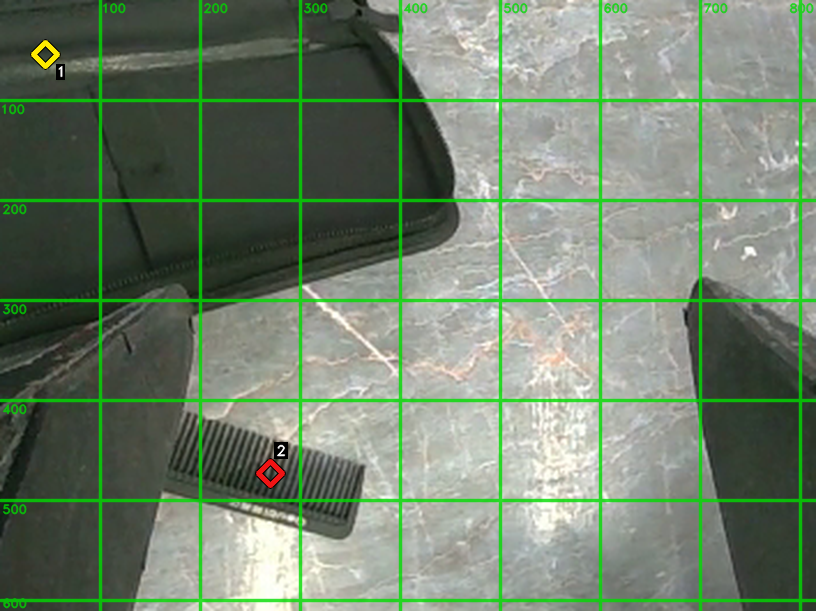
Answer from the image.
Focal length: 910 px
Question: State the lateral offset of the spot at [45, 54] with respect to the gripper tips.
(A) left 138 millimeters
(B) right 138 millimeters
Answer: A

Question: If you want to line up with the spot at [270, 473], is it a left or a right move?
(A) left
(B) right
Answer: A

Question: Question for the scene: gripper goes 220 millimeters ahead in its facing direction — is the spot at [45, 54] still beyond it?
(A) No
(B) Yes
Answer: A

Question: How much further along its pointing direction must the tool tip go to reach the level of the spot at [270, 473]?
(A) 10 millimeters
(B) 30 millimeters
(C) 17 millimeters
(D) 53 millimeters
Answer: D

